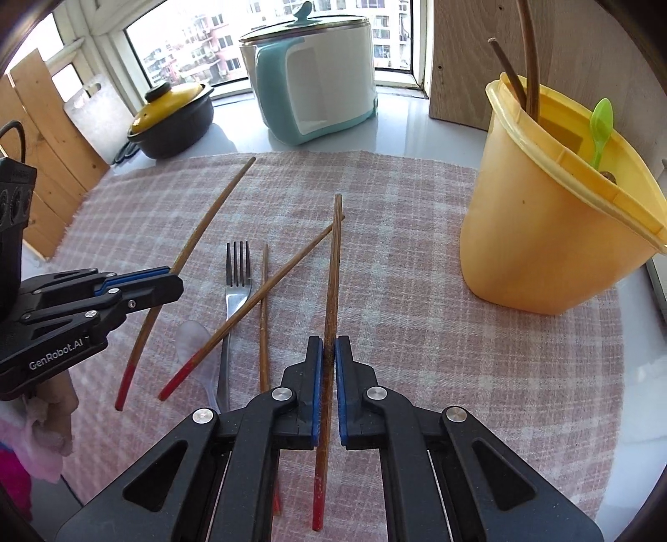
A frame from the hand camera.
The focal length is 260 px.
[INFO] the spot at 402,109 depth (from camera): 32 centimeters.
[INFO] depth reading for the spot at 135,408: 16 centimeters.
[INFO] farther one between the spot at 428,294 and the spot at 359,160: The spot at 359,160.
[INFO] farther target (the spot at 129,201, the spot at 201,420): The spot at 129,201.
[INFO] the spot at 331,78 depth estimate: 22 centimeters.
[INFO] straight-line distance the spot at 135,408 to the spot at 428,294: 28 centimeters.
